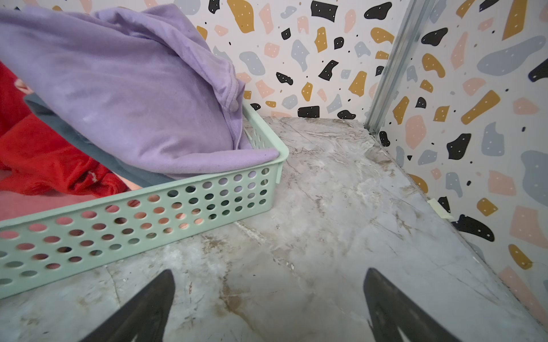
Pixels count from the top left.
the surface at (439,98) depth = 34 cm
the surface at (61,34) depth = 14 cm
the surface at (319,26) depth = 39 cm
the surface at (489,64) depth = 27 cm
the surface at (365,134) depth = 42 cm
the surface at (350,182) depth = 30 cm
